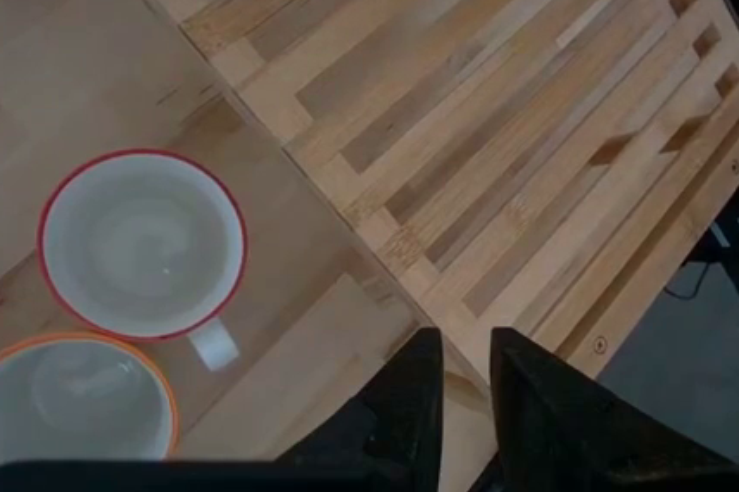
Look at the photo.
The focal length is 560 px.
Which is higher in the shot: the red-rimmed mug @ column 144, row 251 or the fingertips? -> The red-rimmed mug @ column 144, row 251.
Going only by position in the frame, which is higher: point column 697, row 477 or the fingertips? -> The fingertips.
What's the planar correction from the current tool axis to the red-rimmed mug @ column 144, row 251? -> 17.4 centimeters to the left and 5.2 centimeters down.
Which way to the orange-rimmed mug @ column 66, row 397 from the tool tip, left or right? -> Left.
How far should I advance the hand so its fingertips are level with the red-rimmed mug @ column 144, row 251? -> 21.0 centimeters.
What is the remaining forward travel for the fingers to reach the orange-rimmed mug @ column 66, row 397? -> 17.4 centimeters.
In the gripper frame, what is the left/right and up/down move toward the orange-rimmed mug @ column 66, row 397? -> 21.5 centimeters to the left and 12.8 centimeters down.
